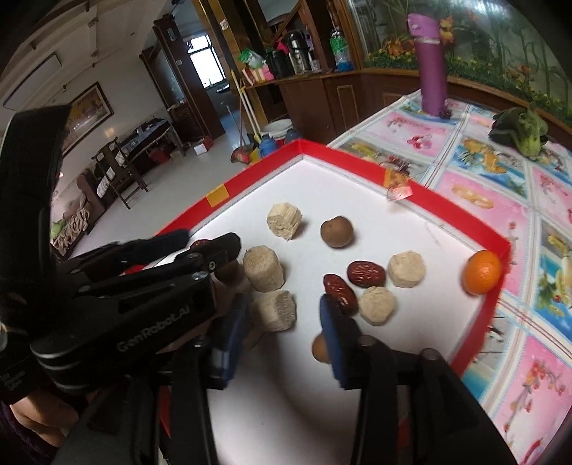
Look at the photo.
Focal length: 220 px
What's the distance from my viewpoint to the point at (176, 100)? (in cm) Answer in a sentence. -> The z-distance from the camera to the point at (176, 100) is 327.0 centimeters.
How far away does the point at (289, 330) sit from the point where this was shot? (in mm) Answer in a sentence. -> The depth of the point at (289, 330) is 136 millimeters.
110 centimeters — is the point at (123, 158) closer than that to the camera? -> No.
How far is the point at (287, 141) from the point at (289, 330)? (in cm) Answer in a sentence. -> A string stretched from the point at (287, 141) to the point at (289, 330) would measure 153.1 centimeters.
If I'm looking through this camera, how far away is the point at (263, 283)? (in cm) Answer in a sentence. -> The depth of the point at (263, 283) is 14.8 centimeters.
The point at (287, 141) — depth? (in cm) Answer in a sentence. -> The estimated depth of the point at (287, 141) from the camera is 145.8 centimeters.
